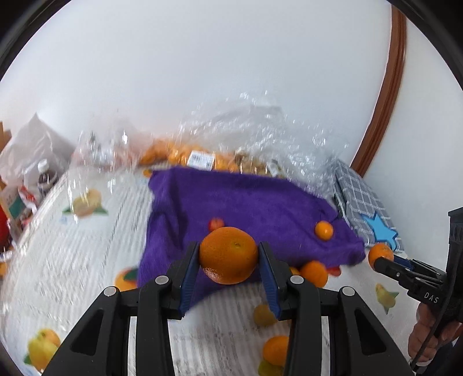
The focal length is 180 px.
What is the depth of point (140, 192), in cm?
28.7
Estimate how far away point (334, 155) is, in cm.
36.9
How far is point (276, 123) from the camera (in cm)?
42.8
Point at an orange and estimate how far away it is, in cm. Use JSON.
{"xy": [228, 254], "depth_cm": 10.7}
